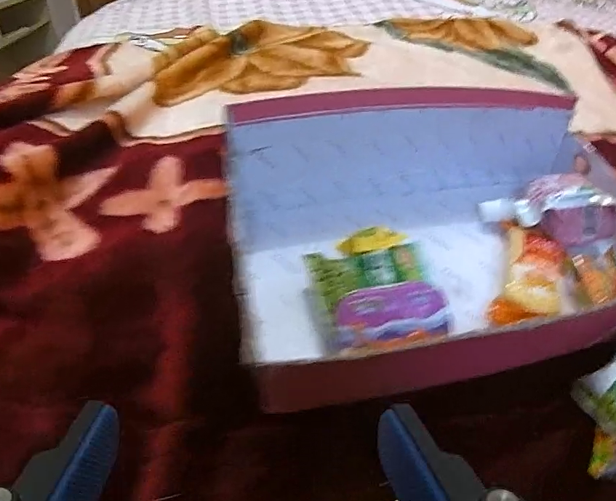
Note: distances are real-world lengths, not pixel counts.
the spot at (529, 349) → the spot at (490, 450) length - 2 inches
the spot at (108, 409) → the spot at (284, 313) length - 7 inches
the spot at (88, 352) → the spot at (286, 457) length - 5 inches
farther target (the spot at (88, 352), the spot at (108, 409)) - the spot at (88, 352)
